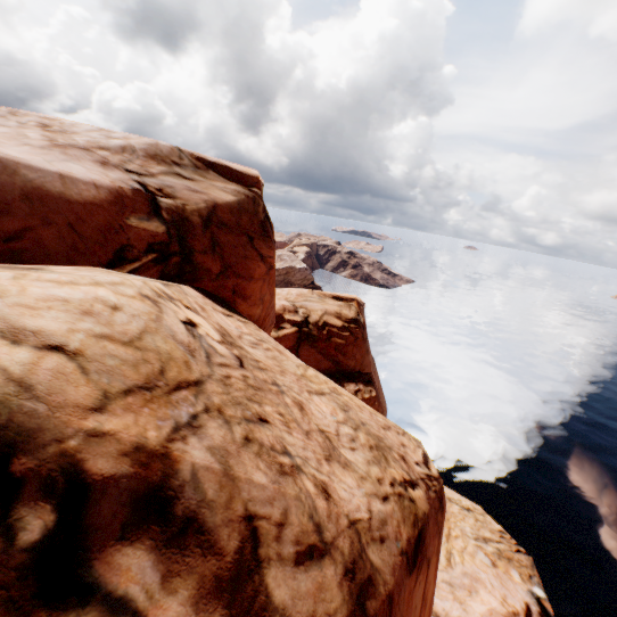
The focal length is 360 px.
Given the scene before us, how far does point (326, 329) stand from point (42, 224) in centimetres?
2167

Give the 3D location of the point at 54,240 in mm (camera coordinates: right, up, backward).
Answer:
(-4442, 1200, -6629)

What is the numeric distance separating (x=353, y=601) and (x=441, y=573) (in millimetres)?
11154

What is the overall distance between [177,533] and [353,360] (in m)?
25.0

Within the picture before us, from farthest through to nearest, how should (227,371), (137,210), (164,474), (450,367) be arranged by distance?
(450,367) → (137,210) → (227,371) → (164,474)

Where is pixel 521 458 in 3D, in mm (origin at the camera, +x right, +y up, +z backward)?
(27157, -18948, -45285)

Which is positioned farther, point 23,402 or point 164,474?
point 164,474

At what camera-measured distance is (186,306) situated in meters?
6.92

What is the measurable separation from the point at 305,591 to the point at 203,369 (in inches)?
118

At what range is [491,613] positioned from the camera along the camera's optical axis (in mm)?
11702

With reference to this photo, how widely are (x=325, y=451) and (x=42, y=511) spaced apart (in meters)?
4.23

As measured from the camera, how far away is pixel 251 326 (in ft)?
31.0

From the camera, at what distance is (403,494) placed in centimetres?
691

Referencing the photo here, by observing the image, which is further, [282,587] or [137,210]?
[137,210]

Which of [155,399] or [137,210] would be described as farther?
[137,210]

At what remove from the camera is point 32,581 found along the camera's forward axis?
8.15ft

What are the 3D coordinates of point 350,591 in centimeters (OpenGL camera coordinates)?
(50, -334, -439)

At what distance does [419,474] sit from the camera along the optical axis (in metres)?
8.28

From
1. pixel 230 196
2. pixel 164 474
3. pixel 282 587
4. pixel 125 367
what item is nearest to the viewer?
pixel 164 474

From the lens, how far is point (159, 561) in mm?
3045

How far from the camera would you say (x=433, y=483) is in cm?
843

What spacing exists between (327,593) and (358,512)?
138 centimetres

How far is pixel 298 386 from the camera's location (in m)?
7.62
